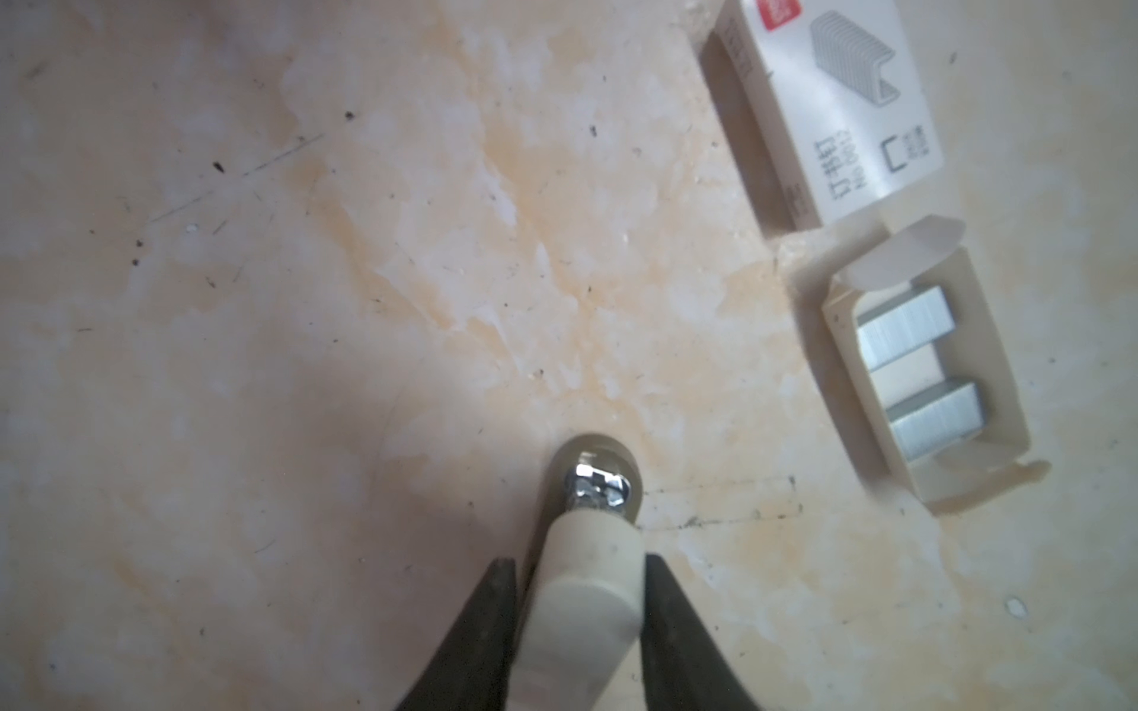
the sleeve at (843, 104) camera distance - 9 cm
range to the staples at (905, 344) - 11 cm
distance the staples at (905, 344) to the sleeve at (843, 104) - 6 cm
